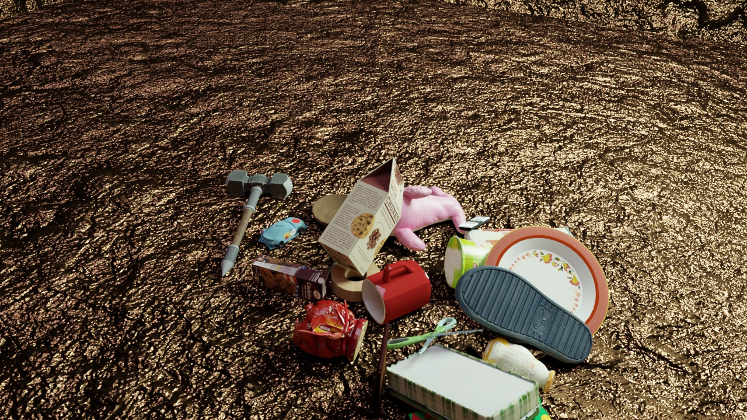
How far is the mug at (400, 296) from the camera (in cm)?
94.3
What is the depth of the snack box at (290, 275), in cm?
99.2
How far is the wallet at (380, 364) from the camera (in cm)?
79.6
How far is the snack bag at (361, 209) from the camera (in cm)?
100.4
